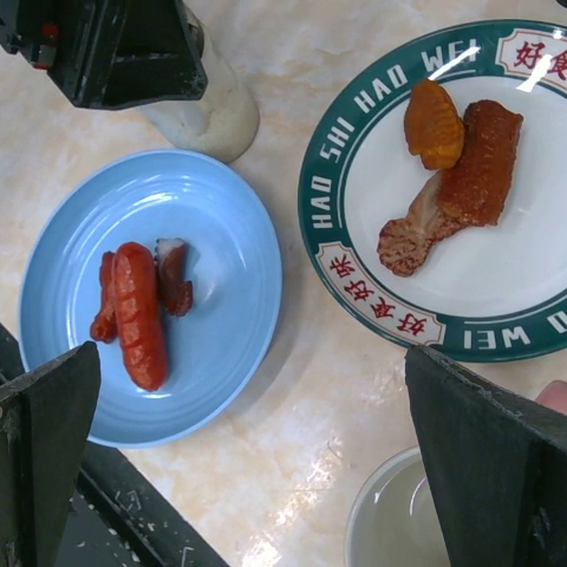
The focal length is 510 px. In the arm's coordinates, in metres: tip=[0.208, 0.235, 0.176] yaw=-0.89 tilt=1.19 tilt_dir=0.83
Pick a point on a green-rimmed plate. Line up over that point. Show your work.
Green-rimmed plate: at (534, 280)
Spot straight below the gripper: (351, 401)
Error right in the picture ≈ 0.103 m
Error up in the picture ≈ 0.060 m
Picture right, in the arm's axes = (cos(yaw), sin(yaw)) = (cos(-0.89), sin(-0.89)) = (0.629, -0.777)
Picture up, in the arm's axes = (-sin(yaw), cos(yaw)) = (0.777, 0.629)
Move = error right × picture right + error up × picture up = 0.103 × (0.629, -0.777) + 0.060 × (0.777, 0.629) = (0.111, -0.042) m
Goal = tip + move = (0.208, 0.235) + (0.111, -0.042) = (0.319, 0.193) m
Length of the move = √(0.111² + (-0.042)²) = 0.119 m
Lined up already (within 0.02 m)? 0.119 ≥ 0.02, so no
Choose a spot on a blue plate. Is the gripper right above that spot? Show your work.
Blue plate: at (165, 194)
Spot straight below the gripper: (351, 401)
Error right in the picture ≈ -0.123 m
Error up in the picture ≈ 0.146 m
Picture right, in the arm's axes = (cos(yaw), sin(yaw)) = (cos(-0.89), sin(-0.89)) = (0.629, -0.777)
Picture up, in the arm's axes = (-sin(yaw), cos(yaw)) = (0.777, 0.629)
Move = error right × picture right + error up × picture up = -0.123 × (0.629, -0.777) + 0.146 × (0.777, 0.629) = (0.036, 0.187) m
Goal = tip + move = (0.208, 0.235) + (0.036, 0.187) = (0.244, 0.422) m
Length of the move = √(0.036² + 0.187²) = 0.190 m
Lined up (within 0.02 m)? 0.190 ≥ 0.02, so no
